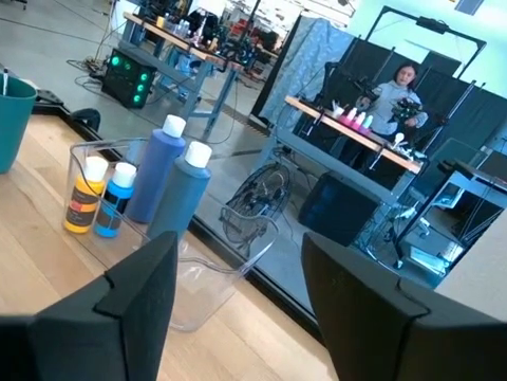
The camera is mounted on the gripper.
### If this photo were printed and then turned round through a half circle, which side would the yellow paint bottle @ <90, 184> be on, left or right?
right

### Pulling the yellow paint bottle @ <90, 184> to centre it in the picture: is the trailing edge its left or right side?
left

